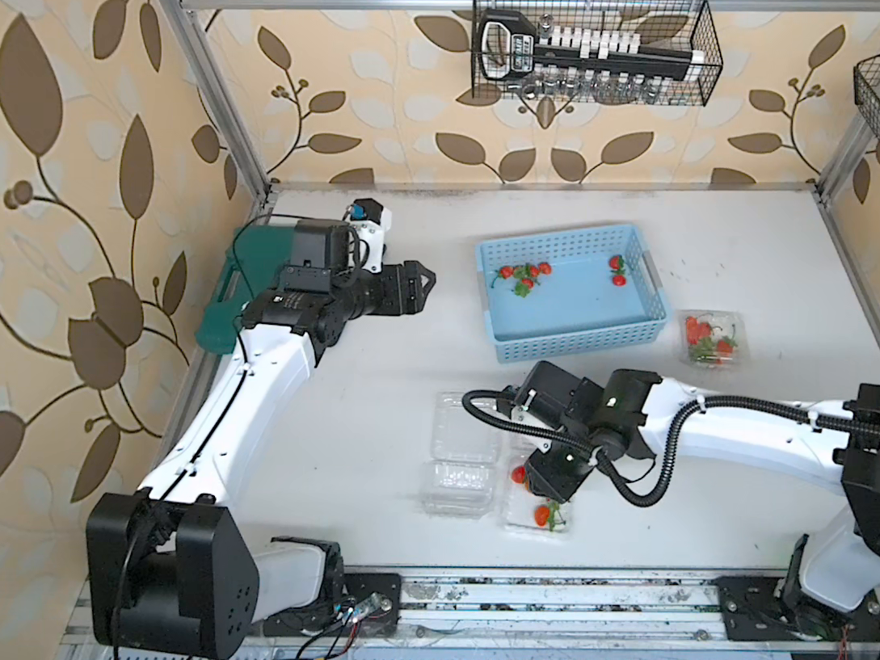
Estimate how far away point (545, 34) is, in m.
0.830
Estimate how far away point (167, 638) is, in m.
0.418
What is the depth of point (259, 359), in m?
0.529
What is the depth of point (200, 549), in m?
0.400
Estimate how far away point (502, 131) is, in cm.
116.5
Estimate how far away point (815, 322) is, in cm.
102.9
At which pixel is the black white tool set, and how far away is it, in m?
(553, 63), 0.880 m
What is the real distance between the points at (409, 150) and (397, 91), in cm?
14.4
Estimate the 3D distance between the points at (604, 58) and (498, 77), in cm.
17.1
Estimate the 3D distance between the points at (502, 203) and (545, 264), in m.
0.197
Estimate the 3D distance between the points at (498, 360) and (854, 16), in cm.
81.4
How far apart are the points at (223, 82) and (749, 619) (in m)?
1.171
